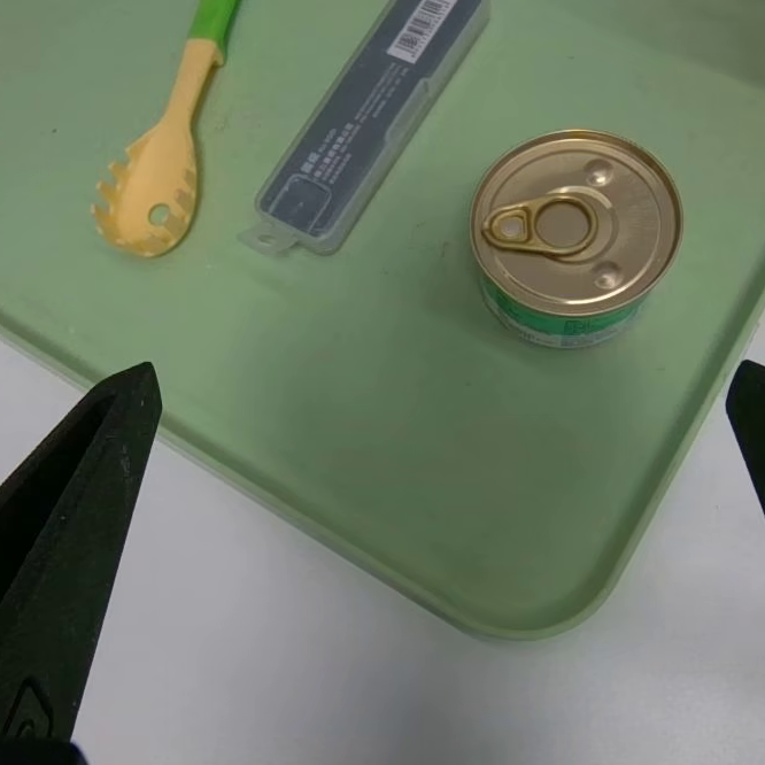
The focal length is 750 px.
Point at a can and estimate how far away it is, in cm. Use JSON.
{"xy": [578, 208], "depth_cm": 24.0}
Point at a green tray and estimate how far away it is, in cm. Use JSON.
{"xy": [465, 451], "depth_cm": 26.0}
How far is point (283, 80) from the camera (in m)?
0.31
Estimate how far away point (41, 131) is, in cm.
32.6
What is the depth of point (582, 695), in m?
0.24
